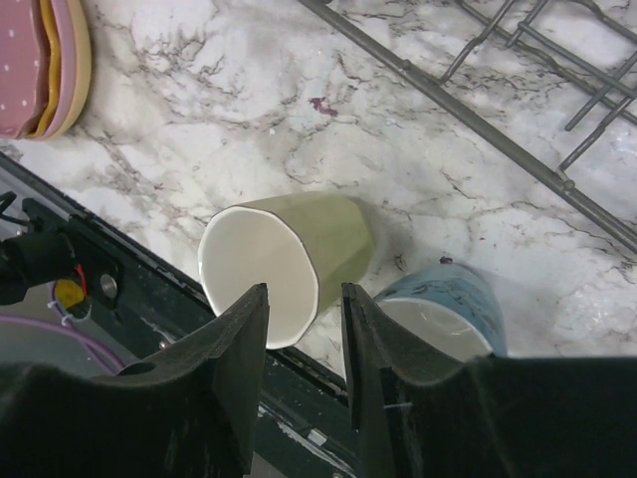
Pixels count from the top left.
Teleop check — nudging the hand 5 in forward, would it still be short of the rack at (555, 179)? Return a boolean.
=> False
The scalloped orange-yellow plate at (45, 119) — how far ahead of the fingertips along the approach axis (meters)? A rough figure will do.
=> 0.26 m
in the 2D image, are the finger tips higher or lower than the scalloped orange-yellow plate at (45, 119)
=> Lower
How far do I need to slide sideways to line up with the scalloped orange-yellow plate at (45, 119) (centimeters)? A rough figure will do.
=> Left by 27 cm
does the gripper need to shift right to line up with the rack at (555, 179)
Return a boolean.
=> True
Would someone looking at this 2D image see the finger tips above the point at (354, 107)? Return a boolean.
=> False
